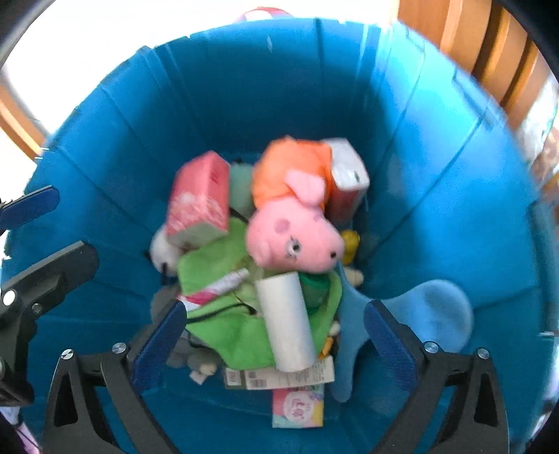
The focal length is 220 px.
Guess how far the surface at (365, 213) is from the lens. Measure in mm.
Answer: ~321 mm
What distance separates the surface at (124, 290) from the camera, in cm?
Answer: ~23.7 cm
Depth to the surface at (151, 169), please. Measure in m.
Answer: ~0.276 m
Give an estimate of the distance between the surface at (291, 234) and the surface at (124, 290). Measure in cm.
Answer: ~23.9 cm
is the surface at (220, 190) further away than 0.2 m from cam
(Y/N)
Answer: Y
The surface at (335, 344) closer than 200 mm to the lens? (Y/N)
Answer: N
